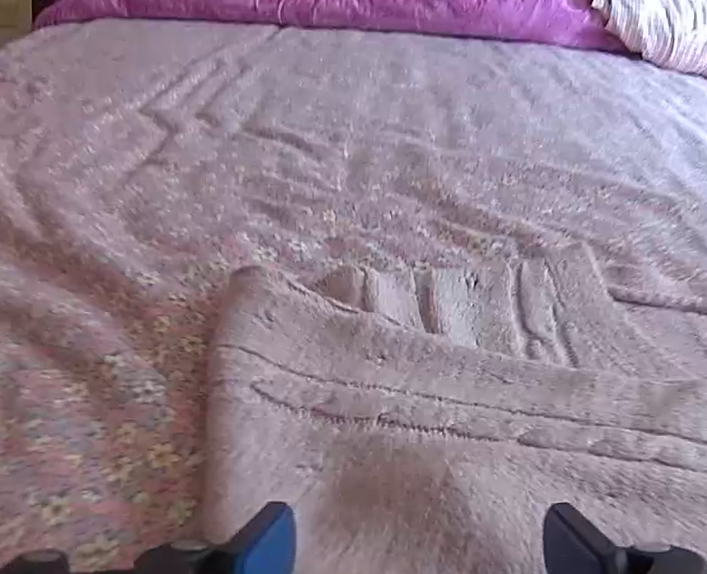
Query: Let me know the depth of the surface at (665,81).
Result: Estimated at 973 mm.
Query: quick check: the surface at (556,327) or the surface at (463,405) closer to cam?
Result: The surface at (463,405) is nearer the lens.
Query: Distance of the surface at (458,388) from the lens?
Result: 247 mm.
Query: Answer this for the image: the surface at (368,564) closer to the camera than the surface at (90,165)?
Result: yes
